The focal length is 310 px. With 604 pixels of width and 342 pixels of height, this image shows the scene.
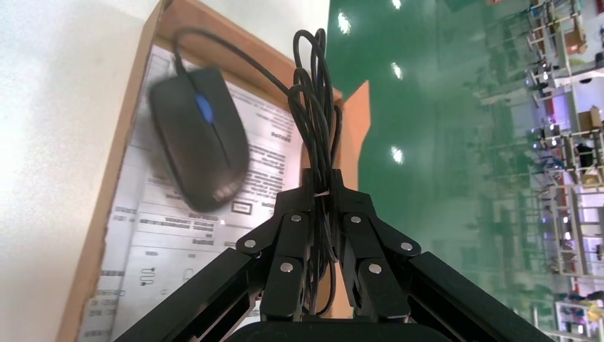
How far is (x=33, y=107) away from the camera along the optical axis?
19.1cm

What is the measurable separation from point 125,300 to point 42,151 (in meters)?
0.109

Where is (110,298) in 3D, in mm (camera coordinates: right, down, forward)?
(-127, 82, 203)

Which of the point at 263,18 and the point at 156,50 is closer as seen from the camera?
the point at 156,50

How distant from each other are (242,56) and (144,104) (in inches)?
3.26

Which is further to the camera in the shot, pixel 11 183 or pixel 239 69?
pixel 239 69

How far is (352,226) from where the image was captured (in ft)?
0.362

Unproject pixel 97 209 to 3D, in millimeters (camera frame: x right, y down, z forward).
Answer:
(-133, 23, 199)

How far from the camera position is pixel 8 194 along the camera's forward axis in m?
0.180

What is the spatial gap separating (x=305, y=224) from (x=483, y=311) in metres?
0.059

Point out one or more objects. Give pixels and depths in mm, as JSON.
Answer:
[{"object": "mouse", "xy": [199, 136], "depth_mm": 239}]

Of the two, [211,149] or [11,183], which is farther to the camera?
[211,149]

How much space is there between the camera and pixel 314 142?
0.151 metres

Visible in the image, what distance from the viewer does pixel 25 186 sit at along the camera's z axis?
18.5 centimetres

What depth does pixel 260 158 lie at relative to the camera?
0.952ft

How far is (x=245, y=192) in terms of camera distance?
27.5cm

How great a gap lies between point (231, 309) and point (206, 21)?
0.201 meters

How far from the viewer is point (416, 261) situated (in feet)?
0.307
